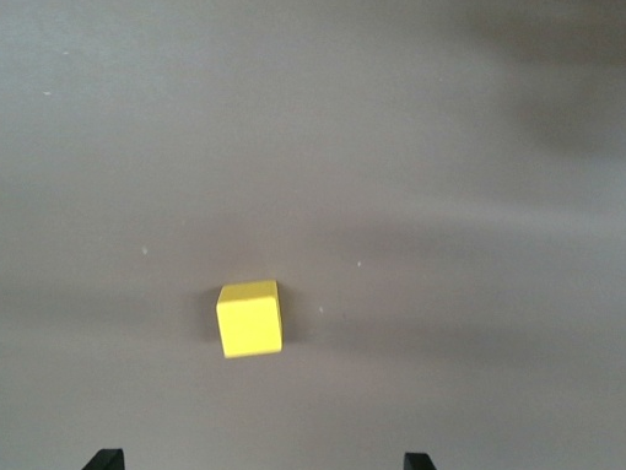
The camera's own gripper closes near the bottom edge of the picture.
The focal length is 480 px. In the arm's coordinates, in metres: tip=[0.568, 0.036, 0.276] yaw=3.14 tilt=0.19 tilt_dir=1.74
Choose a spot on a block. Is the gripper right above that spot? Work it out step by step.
Block: pixel (249, 319)
Where the gripper would land: (274, 265)
Offset right in the picture ≈ -0.021 m
Offset up in the picture ≈ -0.034 m
Picture right, in the arm's axes = (cos(yaw), sin(yaw)) = (cos(3.14), sin(3.14)) = (-1.000, 0.002)
Picture up, in the arm's axes = (-sin(yaw), cos(yaw)) = (-0.002, -1.000)
Move = offset right × picture right + offset up × picture up = -0.021 × (-1.000, 0.002) + (-0.034) × (-0.002, -1.000) = (0.021, 0.034) m
Goal = tip + move = (0.568, 0.036) + (0.021, 0.034) = (0.589, 0.070) m
Distance to move = √(0.021² + 0.034²) = 0.040 m
Lined up (within 0.02 m)? 0.040 ≥ 0.02, so no
